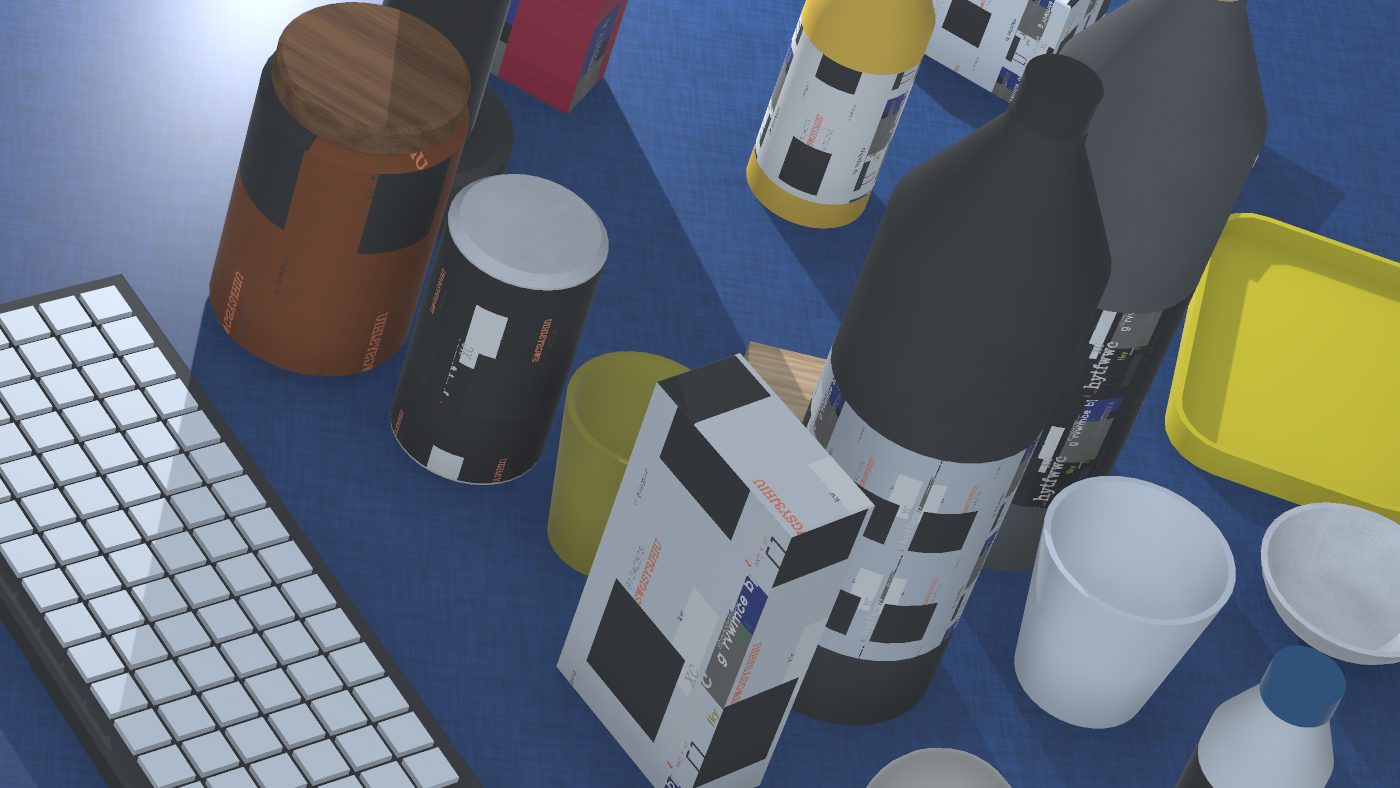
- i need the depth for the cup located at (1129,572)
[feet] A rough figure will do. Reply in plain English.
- It's about 6ft away.
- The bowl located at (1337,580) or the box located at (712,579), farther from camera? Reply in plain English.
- It's the bowl.
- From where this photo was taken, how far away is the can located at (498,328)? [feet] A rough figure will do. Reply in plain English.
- 6ft from the camera.
